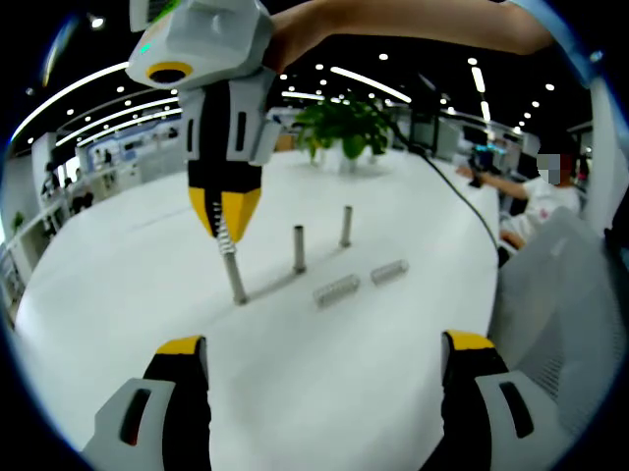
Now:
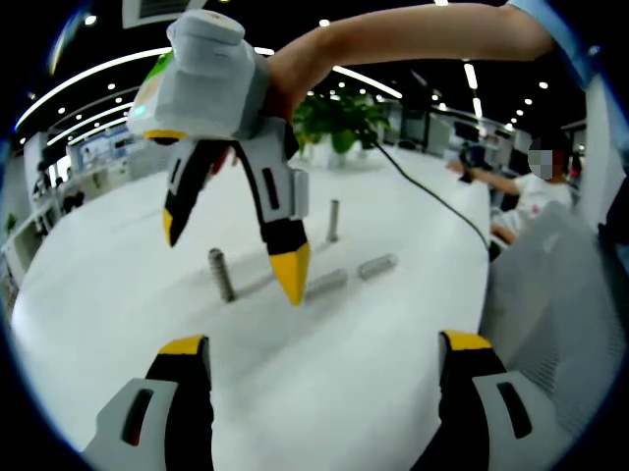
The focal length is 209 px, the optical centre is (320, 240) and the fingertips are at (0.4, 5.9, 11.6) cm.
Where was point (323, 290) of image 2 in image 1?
[335, 295]
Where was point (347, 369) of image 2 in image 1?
[356, 373]
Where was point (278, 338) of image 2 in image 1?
[288, 342]
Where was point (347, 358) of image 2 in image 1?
[356, 363]
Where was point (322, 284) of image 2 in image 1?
[335, 288]
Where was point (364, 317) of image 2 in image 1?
[375, 322]
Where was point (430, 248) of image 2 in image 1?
[440, 253]
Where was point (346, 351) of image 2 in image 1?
[356, 356]
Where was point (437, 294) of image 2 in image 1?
[447, 300]
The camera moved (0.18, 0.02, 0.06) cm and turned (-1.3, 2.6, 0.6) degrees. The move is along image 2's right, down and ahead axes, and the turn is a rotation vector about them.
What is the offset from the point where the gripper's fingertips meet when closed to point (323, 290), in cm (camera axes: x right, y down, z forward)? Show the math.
Match in image 1: (335, 295)
Lens distortion: small
Corrected for the turn = (335, 295) rotated by (1.3, -2.6, -0.6) degrees = (326, 290)
Disparity in x = 326 − 323 = 3 px, too small to triangulate
Estimated depth ≈ 20.7 cm
Right of the camera ≈ 0.2 cm
Down from the camera ≈ 5.1 cm
Offset = (right, down, depth) − fingertips = (0.2, 5.1, 20.7) − (0.4, 5.9, 11.6) = (-0.2, -0.8, 9.1) cm
Between the fingers? no
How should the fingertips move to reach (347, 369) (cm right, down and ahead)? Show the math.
Match in image 1: (356, 373)
Lens distortion: too large to triangulate
Estimated depth ≈ 13.9 cm
Right of the camera ≈ 2.1 cm
Down from the camera ≈ 10.0 cm
Offset = (right, down, depth) − fingertips = (2.1, 10.0, 13.9) − (0.4, 5.9, 11.6) = (1.7, 4.1, 2.3) cm
Between the fingers? no
